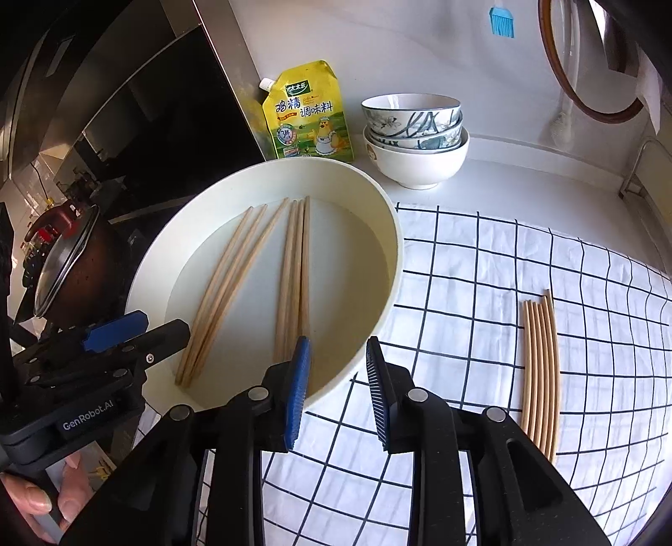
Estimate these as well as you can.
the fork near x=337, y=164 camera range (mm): Fork not found.
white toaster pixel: Not in view.
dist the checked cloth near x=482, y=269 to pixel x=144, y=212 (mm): 707
